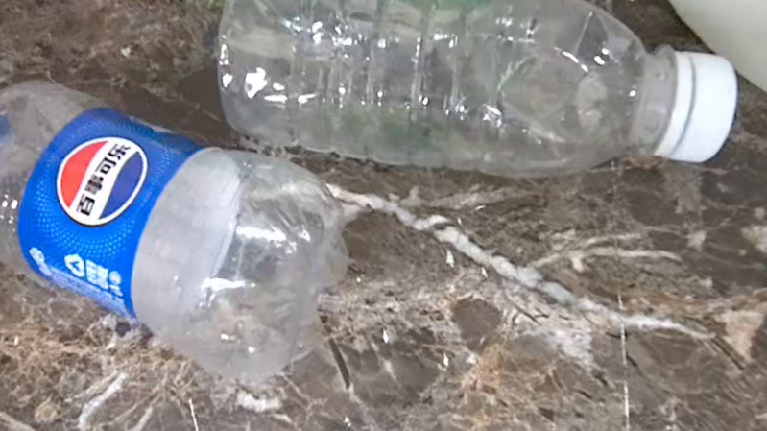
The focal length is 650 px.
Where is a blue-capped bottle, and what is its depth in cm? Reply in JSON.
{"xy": [195, 239], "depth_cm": 18.0}
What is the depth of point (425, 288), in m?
0.225
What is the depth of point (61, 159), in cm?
19.0
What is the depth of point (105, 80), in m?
0.257
